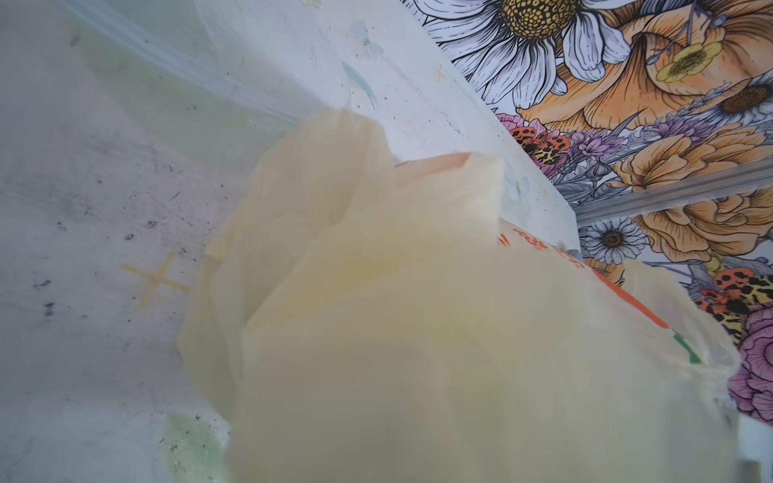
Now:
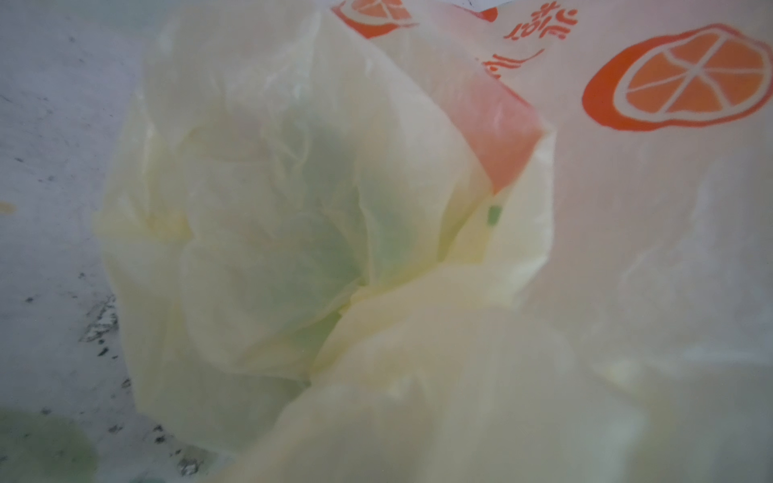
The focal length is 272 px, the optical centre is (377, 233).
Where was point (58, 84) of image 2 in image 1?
[213, 209]
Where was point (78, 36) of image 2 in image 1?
[224, 178]
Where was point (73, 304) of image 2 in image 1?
[214, 350]
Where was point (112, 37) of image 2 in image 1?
[241, 176]
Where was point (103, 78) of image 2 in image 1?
[235, 203]
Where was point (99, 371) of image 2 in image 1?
[225, 396]
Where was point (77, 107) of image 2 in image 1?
[222, 222]
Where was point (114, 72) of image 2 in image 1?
[241, 198]
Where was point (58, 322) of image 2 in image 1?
[206, 362]
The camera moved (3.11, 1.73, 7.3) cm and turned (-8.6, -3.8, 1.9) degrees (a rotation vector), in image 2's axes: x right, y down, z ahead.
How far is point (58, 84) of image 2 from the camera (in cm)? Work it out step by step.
Same point in image 1: (213, 209)
Lens distortion: small, but non-square pixels can throw off triangulation
Estimated depth: about 10.8 cm
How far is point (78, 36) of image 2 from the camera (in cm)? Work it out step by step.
Same point in image 1: (224, 178)
Lens distortion: small, but non-square pixels can throw off triangulation
Estimated depth: about 11.3 cm
